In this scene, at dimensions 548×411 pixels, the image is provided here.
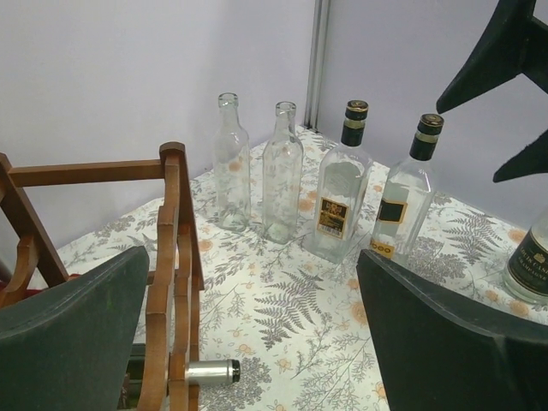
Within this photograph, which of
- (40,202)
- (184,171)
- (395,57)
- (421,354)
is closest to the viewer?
(421,354)

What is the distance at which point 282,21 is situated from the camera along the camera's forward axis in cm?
80.9

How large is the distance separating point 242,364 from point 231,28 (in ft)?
1.987

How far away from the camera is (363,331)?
0.549 metres

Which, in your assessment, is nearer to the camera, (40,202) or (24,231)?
(24,231)

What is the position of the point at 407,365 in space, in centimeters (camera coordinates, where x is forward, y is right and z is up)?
(10.4, 3.7, -4.5)

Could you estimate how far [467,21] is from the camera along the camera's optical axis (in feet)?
2.256

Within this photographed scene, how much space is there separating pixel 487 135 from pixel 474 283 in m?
0.319

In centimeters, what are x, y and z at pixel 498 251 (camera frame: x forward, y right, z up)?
(67.9, 40.8, -8.3)

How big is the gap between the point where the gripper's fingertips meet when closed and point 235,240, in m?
0.541

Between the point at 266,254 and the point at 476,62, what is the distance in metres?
0.442

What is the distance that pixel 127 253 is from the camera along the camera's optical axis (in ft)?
0.426

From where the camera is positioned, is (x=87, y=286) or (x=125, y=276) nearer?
(x=87, y=286)

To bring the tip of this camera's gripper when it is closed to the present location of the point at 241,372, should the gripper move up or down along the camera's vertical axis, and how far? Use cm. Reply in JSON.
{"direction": "down", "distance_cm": 20.6}

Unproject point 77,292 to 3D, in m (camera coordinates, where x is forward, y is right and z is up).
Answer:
(0.093, -0.051, -0.023)

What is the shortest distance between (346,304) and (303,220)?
7.91 inches

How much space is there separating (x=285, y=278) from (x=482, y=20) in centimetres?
57.9

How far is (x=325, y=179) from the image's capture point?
55.5cm

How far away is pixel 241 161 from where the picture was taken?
613 millimetres

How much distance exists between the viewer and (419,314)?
0.095m

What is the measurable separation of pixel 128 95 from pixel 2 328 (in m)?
0.628

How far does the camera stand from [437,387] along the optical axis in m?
0.087

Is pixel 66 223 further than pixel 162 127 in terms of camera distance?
No

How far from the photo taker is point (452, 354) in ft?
0.264

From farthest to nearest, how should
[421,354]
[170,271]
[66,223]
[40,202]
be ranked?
[66,223], [40,202], [170,271], [421,354]

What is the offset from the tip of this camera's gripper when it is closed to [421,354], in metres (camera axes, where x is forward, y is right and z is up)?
(-0.055, 0.046, -0.018)

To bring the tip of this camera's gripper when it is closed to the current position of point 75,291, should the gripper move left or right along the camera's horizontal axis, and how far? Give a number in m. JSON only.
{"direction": "left", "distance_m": 0.044}
